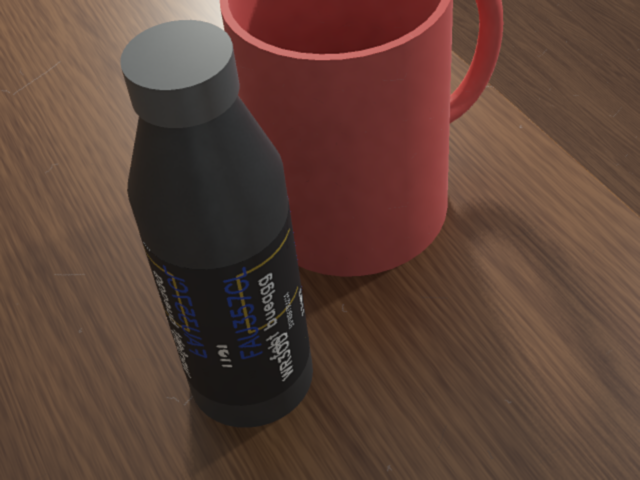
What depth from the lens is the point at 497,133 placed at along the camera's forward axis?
17.61 inches

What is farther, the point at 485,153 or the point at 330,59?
the point at 485,153

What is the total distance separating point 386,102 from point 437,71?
0.96 inches

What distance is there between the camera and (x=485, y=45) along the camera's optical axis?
1.325 ft

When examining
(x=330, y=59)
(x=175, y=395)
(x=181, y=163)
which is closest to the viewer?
(x=181, y=163)

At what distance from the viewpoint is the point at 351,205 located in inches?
14.41

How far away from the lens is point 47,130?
0.474 m

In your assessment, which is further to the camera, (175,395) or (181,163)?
(175,395)

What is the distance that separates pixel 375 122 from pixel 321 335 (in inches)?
3.55

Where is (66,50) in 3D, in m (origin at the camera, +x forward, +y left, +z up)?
(0.516, 0.135, 0.101)

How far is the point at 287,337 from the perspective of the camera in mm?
327

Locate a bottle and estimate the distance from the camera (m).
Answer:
(216, 226), 0.275 m

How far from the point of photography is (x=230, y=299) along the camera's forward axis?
0.298m

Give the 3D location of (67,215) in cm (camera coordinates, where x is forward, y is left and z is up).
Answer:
(43.4, 11.3, 1.1)

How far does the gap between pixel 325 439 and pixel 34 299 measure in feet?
0.460

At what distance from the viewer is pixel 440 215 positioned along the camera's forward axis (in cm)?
40.3

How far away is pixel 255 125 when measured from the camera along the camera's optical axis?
0.279m

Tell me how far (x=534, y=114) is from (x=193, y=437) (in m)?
1.207
